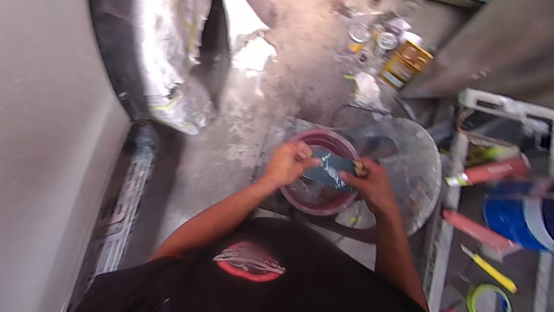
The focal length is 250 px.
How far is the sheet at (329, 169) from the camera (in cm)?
52.5
